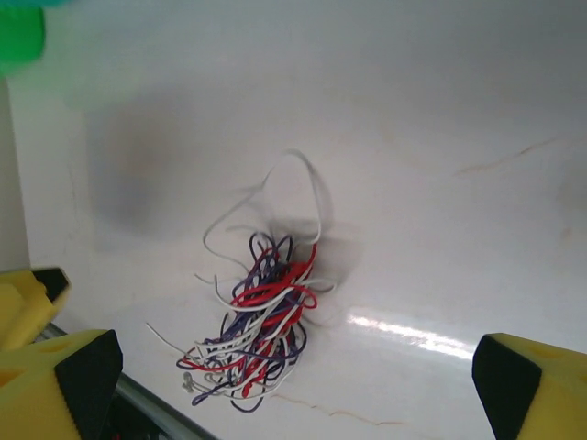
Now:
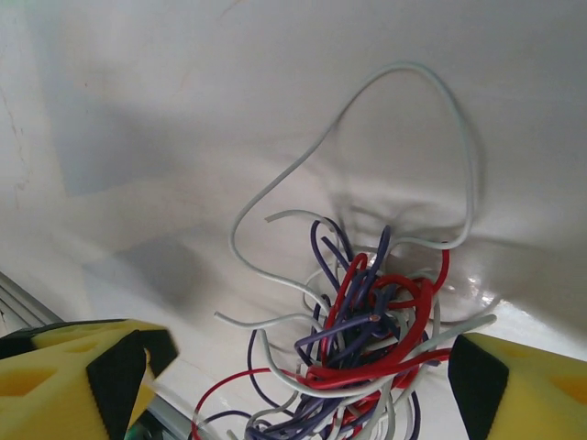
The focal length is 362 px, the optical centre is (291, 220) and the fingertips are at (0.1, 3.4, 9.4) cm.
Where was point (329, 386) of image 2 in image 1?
[247, 305]
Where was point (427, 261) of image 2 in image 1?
[308, 251]
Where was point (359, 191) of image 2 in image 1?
[277, 216]
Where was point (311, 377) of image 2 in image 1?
[239, 301]
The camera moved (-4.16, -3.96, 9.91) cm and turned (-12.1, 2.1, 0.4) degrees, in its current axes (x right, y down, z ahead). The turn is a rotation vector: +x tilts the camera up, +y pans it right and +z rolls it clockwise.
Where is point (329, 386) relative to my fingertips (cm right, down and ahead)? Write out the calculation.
Same point in image 1: (247, 305)
Lens distortion: small
Corrected for the turn = (247, 305) rotated by (12.1, -2.1, -0.4) degrees = (235, 228)
Disparity in y = 228 - 386 = -158 px
Pixels from centre = 228 - 220 = 8 px
Depth = (focal length * move down - pixels from centre * move ahead) / disparity = (362 * (-3.96) - 8 * 9.91) / (-158) = (-1433.52 - 79.28) / (-158) = -1512.8 / (-158) = 9.6 cm
Right of the camera = (x - centre x) * depth / focal length = (329 - 291) * 9.6 / 362 = 1.0 cm
Down from the camera = (y - centre y) * depth / focal length = (386 - 220) * 9.6 / 362 = 4.4 cm
Offset = (right, down, depth) - fingertips = (1.0, 4.4, 9.6) - (0.1, 3.4, 9.4) = (0.9, 1.0, 0.2) cm
Between the fingers? maybe
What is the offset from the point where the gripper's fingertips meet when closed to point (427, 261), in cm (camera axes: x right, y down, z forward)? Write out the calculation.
Same point in image 1: (308, 251)
Lens distortion: small
Corrected for the turn = (308, 251) rotated by (12.1, -2.1, -0.4) degrees = (295, 174)
Disparity in x = 295 - 427 = -132 px
Pixels from centre = 295 - 291 = 4 px
Depth = (focal length * move right - pixels from centre * move ahead) / disparity = (362 * (-4.16) - 4 * 9.91) / (-132) = (-1505.92 - 39.64) / (-132) = -1545.56 / (-132) = 11.7 cm
Right of the camera = (x - centre x) * depth / focal length = (427 - 291) * 11.7 / 362 = 4.4 cm
Down from the camera = (y - centre y) * depth / focal length = (261 - 220) * 11.7 / 362 = 1.3 cm
Offset = (right, down, depth) - fingertips = (4.4, 1.3, 11.7) - (0.1, 3.4, 9.4) = (4.3, -2.1, 2.3) cm
Between the fingers? no
